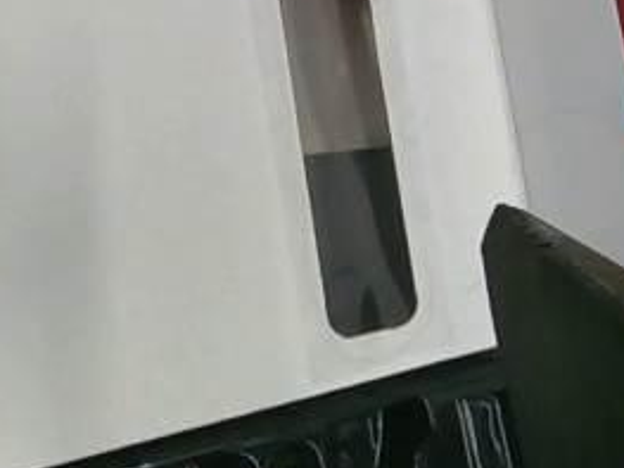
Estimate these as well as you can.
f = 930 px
Point (568, 222) lies at roughly 40.6 cm from the camera.
In the comparison between point (594, 305) and point (295, 459), the closer to the camera is point (594, 305).
From the viewpoint of this photo, point (285, 5) is 35.1 cm away.
From where the picture was taken, point (224, 172) is about 32.9 cm away.
